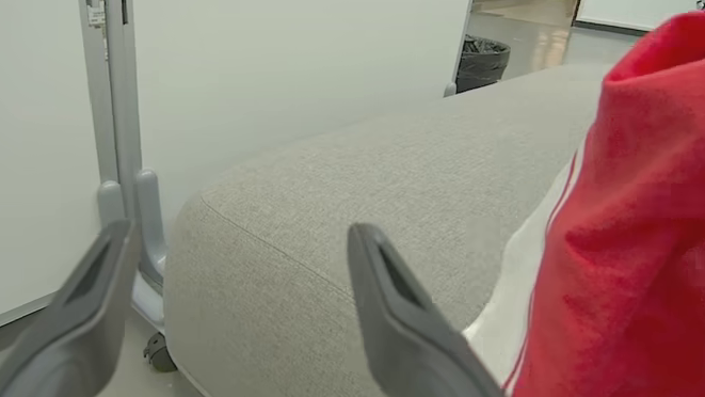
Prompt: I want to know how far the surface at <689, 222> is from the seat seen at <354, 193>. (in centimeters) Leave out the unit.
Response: 35.8

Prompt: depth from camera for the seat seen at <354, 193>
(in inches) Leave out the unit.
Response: 20.6

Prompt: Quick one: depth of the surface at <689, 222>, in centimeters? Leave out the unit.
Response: 17.8

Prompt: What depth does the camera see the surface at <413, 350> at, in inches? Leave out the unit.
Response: 3.1

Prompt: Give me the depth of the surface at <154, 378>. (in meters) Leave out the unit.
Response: 0.707

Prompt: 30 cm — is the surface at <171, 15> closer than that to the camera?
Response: No.

